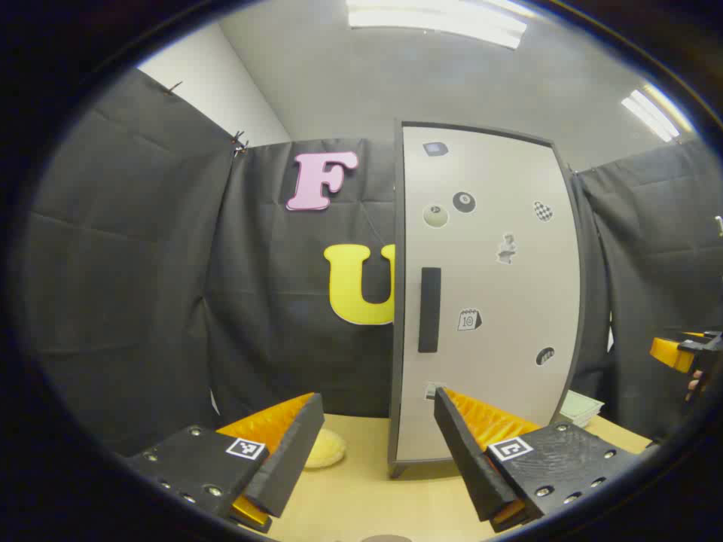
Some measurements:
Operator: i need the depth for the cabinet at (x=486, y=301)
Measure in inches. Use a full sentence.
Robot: From the lens, the cabinet at (x=486, y=301) is about 14.8in away.
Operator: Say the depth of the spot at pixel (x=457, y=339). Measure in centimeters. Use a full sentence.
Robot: The camera is separated from the spot at pixel (x=457, y=339) by 37.0cm.
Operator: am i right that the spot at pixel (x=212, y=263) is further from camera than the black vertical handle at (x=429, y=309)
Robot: yep
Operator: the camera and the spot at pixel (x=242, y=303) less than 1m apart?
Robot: yep
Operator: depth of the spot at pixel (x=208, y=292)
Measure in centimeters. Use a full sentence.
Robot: Along the camera's viewing axis, the spot at pixel (x=208, y=292) is 83.6cm out.
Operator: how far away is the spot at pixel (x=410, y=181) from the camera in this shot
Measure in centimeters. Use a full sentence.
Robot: From the lens, the spot at pixel (x=410, y=181) is about 41.5cm away.
